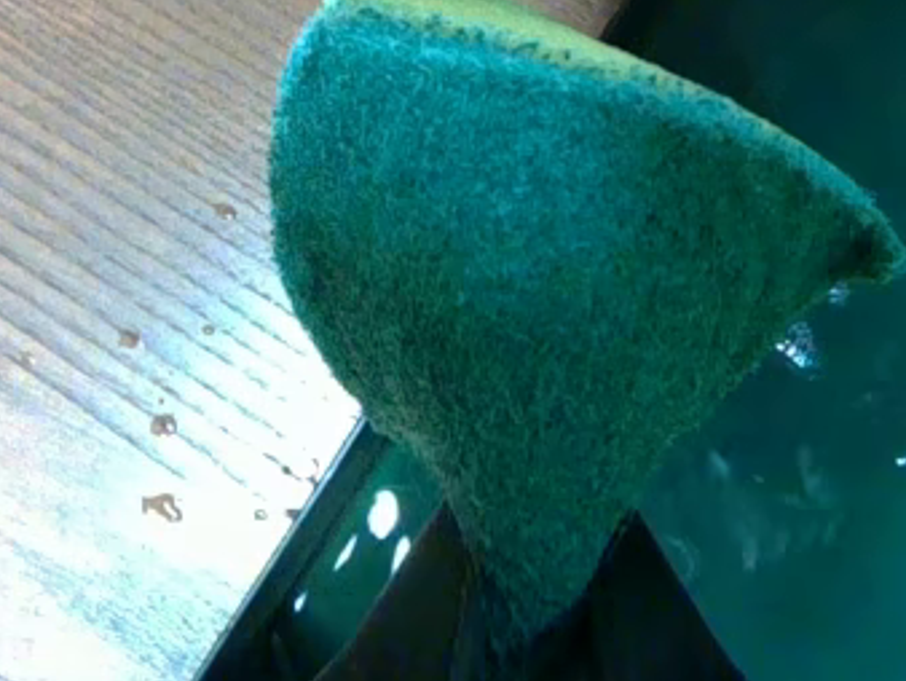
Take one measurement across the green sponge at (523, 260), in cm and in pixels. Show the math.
True size ≈ 5.0 cm
Opposite edges: (301, 40), (691, 427)
Apparent size = sqrt((691 - 301)^2 + (427 - 40)^2) = 549 px
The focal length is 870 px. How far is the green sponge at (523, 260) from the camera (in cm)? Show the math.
Depth = focal length * true size / apparent size = 870 * 5.0 / 549 = 7.9 cm
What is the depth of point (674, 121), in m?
0.075
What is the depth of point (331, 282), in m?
0.080
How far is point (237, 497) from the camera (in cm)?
20.5
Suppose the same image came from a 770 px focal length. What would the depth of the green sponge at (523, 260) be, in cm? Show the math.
Depth = focal length * true size / apparent size = 770 * 5.0 / 549 = 7.0 cm
